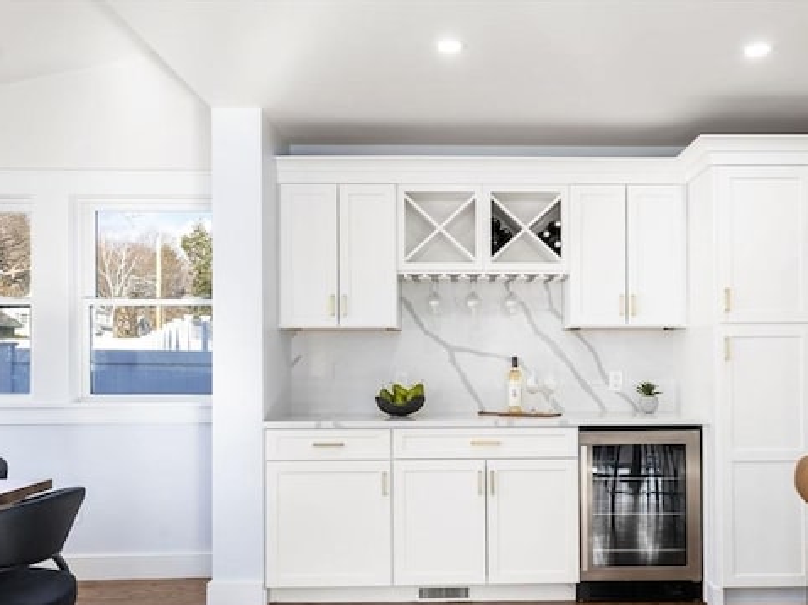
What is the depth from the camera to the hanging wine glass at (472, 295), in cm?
457.8
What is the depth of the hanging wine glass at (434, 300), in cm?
456.6
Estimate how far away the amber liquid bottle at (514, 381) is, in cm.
440.2
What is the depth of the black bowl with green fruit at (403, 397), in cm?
419.9
